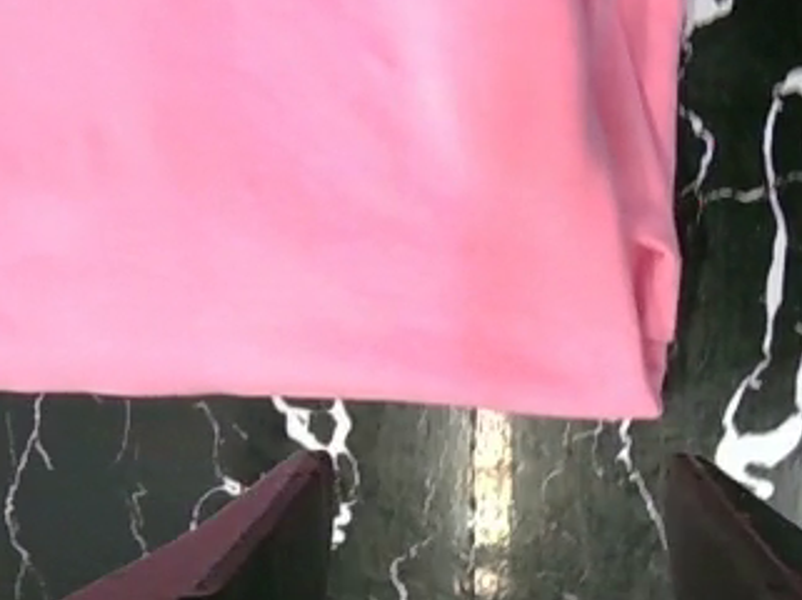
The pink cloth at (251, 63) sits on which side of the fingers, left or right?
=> Left.
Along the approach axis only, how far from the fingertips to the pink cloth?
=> 12.4 cm.
